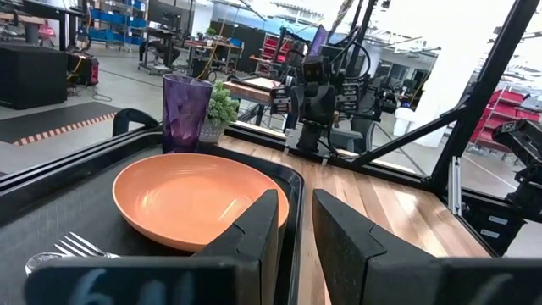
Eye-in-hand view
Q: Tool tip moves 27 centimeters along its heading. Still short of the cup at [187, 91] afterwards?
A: Yes
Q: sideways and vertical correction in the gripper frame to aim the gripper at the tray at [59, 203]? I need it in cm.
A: Left: 28.6 centimeters, down: 12.3 centimeters
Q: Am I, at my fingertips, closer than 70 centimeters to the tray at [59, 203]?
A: Yes
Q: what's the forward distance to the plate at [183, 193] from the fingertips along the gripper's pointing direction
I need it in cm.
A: ~29.3 centimeters
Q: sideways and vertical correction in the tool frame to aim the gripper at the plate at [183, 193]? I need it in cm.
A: Left: 15.4 centimeters, down: 15.2 centimeters
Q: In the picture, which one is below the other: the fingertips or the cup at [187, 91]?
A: The fingertips
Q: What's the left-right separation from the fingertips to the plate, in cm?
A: Left: 15.4 centimeters
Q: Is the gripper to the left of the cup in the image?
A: No
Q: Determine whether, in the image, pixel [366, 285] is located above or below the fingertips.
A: Below
